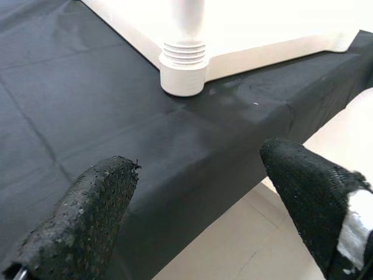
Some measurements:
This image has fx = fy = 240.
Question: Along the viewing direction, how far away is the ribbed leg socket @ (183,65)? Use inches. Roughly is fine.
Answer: 10 inches from the camera.

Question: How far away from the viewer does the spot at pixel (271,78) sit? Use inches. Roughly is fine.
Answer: Roughly 13 inches.

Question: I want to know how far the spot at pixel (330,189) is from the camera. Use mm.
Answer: About 64 millimeters from the camera.

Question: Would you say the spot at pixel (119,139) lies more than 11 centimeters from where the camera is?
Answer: Yes

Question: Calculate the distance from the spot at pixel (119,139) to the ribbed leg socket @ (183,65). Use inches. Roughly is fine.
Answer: My estimate is 4 inches.

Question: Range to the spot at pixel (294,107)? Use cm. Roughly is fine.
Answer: The camera is 30 centimeters from the spot at pixel (294,107).

